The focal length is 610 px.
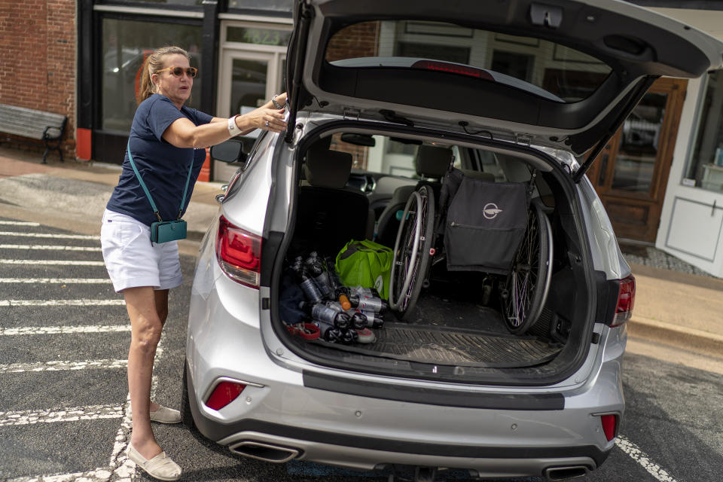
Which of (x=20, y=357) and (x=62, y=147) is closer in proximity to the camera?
(x=20, y=357)

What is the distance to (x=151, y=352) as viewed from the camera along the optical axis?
274 cm

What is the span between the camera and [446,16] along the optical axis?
7.04ft

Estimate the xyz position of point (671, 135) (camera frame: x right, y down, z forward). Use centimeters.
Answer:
(460, -156, 907)

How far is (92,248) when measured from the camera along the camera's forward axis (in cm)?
648

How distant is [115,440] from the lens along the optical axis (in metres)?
2.99

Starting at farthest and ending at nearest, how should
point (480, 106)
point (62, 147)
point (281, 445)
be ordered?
point (62, 147), point (480, 106), point (281, 445)

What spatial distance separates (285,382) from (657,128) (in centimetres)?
869

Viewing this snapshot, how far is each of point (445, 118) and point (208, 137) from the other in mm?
1075

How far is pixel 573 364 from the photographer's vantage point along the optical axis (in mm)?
2566

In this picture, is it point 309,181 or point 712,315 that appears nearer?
point 309,181

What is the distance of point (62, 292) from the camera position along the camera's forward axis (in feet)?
16.4

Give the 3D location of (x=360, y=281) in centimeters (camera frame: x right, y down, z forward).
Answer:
(-1, 24, 359)

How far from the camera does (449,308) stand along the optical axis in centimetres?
373

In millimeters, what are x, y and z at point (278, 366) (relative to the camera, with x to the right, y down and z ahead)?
(-313, 471, 2295)

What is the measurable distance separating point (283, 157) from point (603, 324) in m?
1.56

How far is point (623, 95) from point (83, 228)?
644 cm

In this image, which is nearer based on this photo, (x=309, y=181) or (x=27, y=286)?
(x=309, y=181)

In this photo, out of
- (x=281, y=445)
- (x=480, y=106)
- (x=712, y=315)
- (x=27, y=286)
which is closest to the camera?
(x=281, y=445)

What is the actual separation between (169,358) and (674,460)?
10.2 feet

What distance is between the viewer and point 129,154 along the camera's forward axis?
2699 millimetres

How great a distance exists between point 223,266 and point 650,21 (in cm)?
179

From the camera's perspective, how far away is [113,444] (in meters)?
2.95
